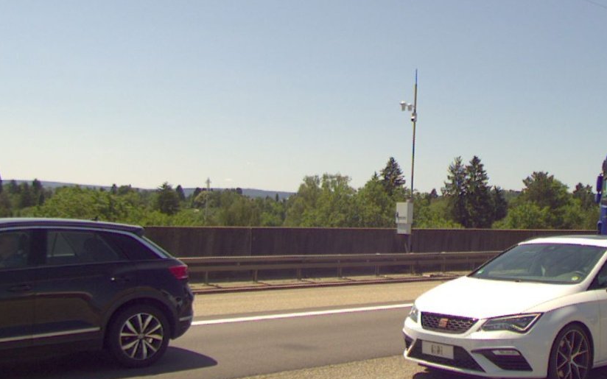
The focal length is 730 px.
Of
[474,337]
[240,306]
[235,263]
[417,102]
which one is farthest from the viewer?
[417,102]

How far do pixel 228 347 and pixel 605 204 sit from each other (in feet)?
40.4

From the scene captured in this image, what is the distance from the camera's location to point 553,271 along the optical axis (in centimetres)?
826

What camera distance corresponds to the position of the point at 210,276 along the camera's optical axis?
18200 millimetres

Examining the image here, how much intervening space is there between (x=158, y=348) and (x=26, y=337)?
135 cm

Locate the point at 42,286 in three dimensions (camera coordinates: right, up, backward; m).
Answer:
(-2.50, -0.91, -7.29)

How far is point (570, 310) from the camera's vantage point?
6408 millimetres

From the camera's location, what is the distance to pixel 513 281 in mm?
7056

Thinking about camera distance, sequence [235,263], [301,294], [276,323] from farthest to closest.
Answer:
1. [235,263]
2. [301,294]
3. [276,323]

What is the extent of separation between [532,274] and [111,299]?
4311 millimetres

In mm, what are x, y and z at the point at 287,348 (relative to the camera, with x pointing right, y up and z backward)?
(-182, -1873, -8900)

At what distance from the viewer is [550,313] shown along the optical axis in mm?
6318

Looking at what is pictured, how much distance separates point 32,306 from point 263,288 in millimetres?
10104

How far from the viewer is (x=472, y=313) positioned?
650 cm

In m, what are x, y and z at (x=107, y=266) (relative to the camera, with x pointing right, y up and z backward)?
(-1.99, -0.76, -7.66)

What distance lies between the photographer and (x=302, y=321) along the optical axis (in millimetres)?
11537

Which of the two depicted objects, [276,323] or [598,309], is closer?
[598,309]

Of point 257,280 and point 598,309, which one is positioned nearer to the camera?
point 598,309

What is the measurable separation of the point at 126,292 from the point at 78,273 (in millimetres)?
531

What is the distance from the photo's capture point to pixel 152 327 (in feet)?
28.0

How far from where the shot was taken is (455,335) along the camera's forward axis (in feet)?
21.5

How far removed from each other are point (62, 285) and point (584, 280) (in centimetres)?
508

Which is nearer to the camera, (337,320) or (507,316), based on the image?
(507,316)
